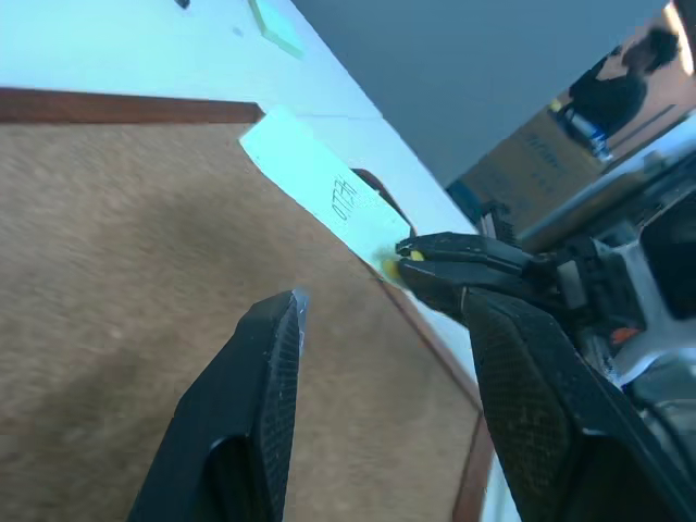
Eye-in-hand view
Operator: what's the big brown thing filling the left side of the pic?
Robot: It looks like a cork board with a wooden frame.
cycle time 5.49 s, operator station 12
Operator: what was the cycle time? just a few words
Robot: 5.49 s
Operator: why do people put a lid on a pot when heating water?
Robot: It traps heat and steam so the water boils faster.
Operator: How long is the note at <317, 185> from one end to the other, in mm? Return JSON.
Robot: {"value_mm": 69}
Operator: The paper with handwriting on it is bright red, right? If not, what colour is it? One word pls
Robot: Green
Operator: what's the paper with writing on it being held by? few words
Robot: a black gripper on the right
